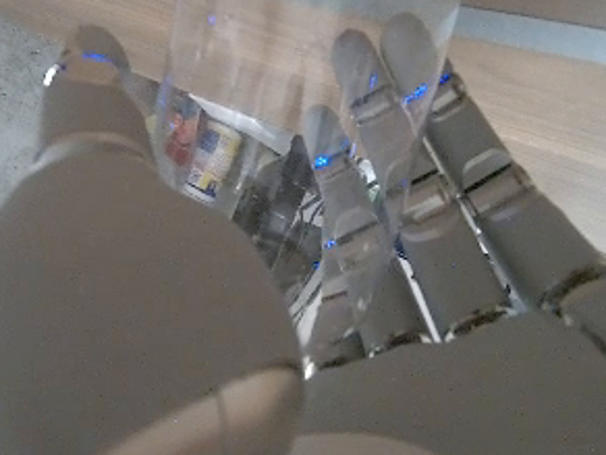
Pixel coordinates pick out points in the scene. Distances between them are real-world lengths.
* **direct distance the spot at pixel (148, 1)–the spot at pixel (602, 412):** 344 mm
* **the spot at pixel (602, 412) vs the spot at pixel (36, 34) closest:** the spot at pixel (602, 412)
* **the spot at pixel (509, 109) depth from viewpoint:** 224 mm
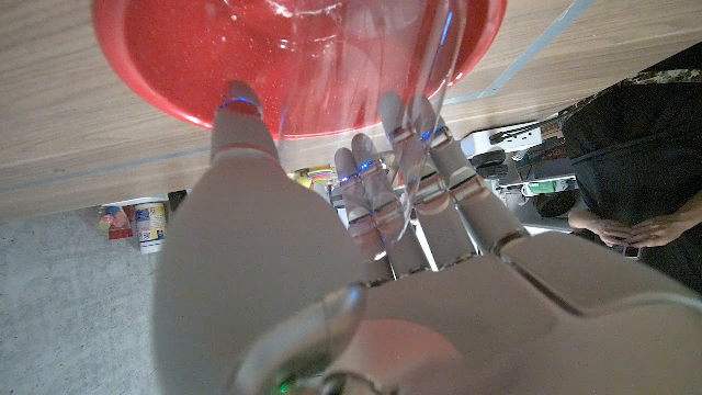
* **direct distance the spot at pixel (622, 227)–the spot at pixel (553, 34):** 1123 mm
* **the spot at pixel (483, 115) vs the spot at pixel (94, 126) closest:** the spot at pixel (94, 126)
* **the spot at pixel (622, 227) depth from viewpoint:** 920 mm
